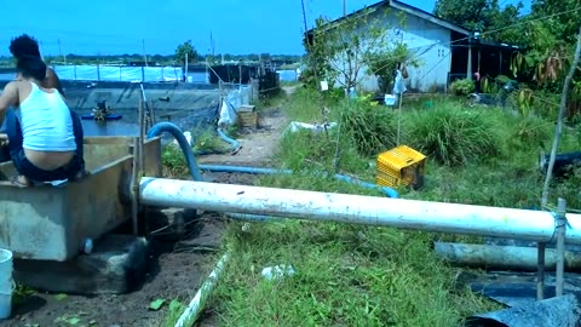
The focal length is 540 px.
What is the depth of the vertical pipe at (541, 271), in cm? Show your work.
Edges: (541, 242), (539, 299)
Physical size ≈ 39.0 cm
Size in pixels = √((541 − 539)² + (299 − 242)²) = 57 px
Depth = focal length × physical size ÷ size in pixels = 540 × 39.0 ÷ 57 = 369.5 cm
